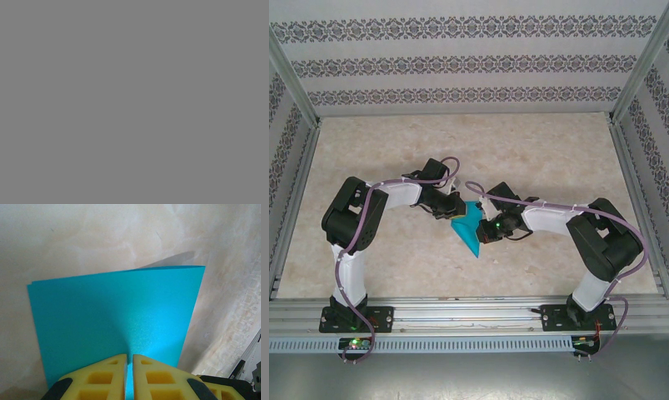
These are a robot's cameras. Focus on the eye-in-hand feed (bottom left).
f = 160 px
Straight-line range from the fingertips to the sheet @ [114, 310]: 3.7cm.
